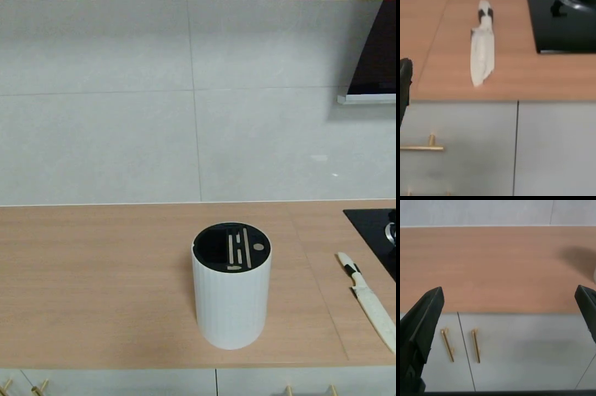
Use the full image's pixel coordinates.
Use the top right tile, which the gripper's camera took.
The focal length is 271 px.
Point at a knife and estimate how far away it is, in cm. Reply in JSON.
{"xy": [481, 47], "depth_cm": 42.7}
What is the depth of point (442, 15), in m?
0.53
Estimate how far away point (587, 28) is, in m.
0.50
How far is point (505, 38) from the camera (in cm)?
47.9
